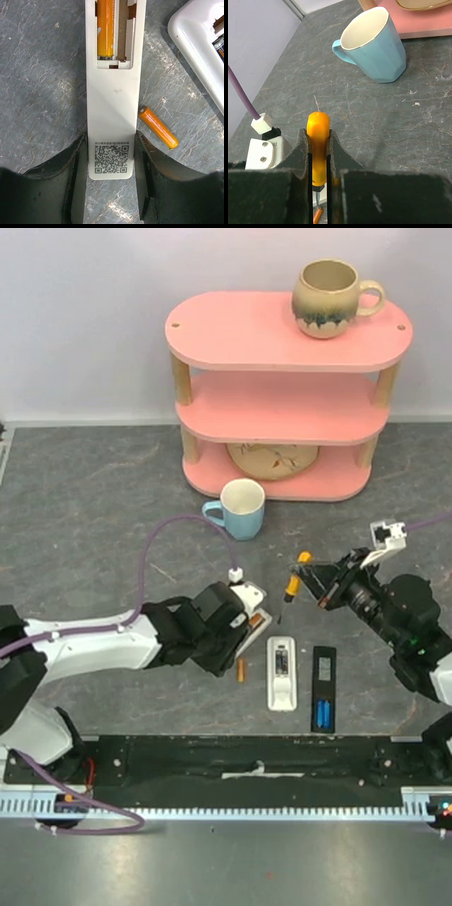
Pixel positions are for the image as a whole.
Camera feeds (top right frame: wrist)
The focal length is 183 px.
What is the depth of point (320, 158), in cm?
13.4
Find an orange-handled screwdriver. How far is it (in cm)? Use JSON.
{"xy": [317, 123], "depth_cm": 11.9}
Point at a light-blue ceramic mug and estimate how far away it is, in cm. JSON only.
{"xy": [375, 44], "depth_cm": 25.5}
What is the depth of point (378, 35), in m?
0.248
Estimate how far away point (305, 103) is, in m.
0.479
